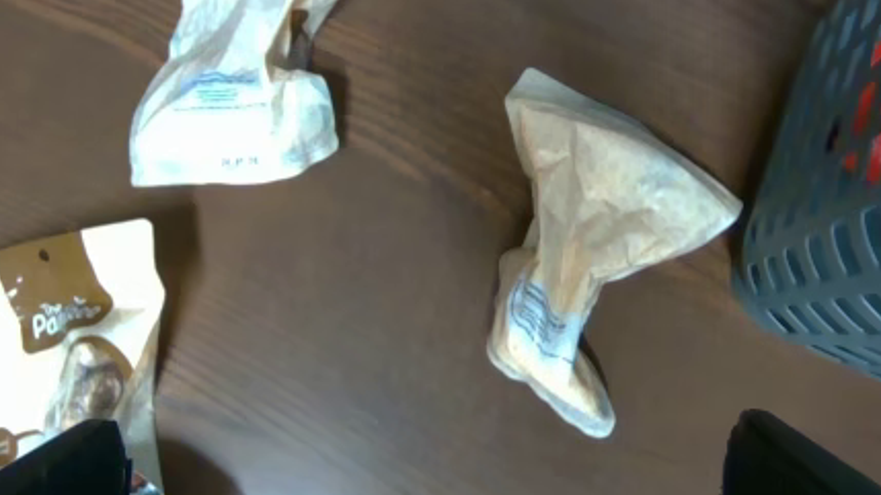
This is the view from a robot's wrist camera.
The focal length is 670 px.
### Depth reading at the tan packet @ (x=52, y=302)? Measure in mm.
395 mm

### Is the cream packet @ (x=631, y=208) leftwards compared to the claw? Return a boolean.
false

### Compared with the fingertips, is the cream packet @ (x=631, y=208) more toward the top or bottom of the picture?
top

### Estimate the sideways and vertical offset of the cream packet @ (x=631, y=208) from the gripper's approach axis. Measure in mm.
right: 144 mm, down: 90 mm

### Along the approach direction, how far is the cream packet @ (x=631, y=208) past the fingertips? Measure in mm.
280 mm

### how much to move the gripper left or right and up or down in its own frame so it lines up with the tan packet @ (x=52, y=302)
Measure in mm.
left: 196 mm, down: 144 mm

